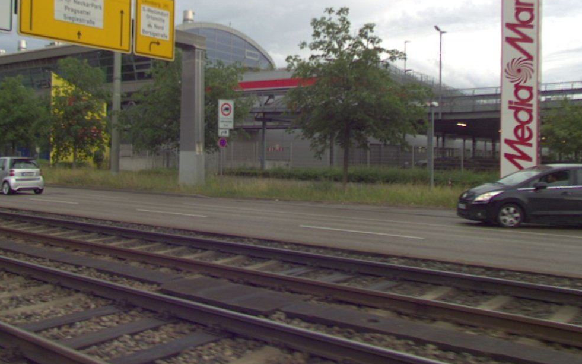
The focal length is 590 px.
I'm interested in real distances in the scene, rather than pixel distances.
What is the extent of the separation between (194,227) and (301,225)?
8.52 feet

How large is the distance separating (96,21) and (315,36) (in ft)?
29.8

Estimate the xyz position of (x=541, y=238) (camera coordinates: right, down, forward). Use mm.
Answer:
(5102, 1101, 12756)

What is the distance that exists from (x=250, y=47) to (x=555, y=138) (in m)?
53.5

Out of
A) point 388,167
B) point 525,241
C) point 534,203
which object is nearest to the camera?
point 525,241

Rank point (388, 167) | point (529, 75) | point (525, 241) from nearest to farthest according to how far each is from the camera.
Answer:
point (525, 241) < point (529, 75) < point (388, 167)

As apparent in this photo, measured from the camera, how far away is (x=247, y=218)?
16.0m

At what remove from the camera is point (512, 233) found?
1378 cm

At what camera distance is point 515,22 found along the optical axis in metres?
21.3

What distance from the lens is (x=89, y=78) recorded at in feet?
126

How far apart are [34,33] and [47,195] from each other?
6631mm

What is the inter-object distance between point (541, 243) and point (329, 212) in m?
8.45

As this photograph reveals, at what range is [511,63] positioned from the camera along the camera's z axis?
21.4 meters

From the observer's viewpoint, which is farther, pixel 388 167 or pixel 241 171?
pixel 241 171

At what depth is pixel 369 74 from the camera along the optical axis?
24.2 metres

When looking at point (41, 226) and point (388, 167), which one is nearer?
point (41, 226)

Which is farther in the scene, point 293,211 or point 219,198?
point 219,198

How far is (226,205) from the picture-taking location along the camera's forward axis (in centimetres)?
2131

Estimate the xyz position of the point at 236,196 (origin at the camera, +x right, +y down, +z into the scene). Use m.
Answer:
(-2.28, 0.58, 24.38)

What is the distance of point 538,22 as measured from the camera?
21.0m

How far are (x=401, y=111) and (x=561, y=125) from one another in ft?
25.2

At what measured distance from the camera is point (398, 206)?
70.4 ft

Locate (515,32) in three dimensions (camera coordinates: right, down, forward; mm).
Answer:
(7858, -5106, 21314)
